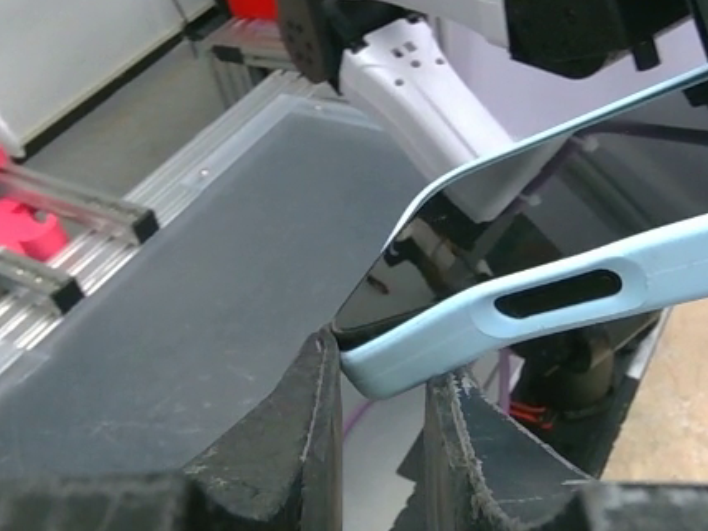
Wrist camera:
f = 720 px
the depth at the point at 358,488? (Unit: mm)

506 mm

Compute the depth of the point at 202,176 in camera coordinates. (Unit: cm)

83.2 cm

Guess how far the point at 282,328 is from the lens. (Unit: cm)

63.3 cm

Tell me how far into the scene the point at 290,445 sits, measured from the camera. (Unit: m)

0.089 m

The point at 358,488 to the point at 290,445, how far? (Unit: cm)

43.8 cm

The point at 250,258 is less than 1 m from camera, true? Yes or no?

yes

